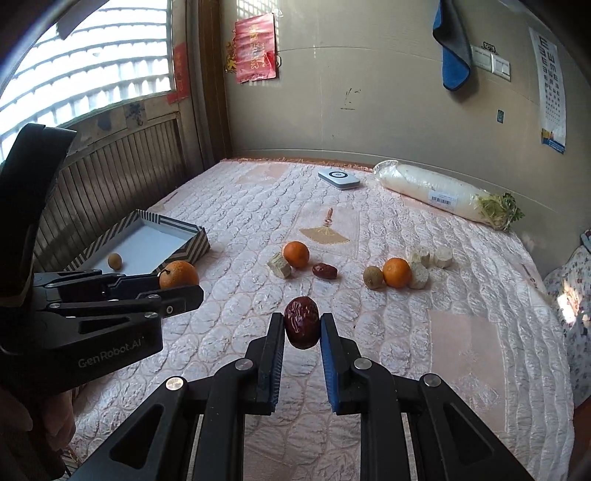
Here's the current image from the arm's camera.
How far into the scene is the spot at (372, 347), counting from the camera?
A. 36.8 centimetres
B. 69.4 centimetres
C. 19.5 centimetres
C.

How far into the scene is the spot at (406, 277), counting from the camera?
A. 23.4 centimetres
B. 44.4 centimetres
A.

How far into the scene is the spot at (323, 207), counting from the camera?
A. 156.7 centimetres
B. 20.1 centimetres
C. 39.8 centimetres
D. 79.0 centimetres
C.

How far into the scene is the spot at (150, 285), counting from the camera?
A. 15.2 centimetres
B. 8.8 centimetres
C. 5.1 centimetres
A.

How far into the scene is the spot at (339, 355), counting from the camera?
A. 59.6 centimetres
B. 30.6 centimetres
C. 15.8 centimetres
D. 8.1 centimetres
D.

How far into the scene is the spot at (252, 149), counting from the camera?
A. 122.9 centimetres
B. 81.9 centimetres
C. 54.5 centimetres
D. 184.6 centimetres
B.

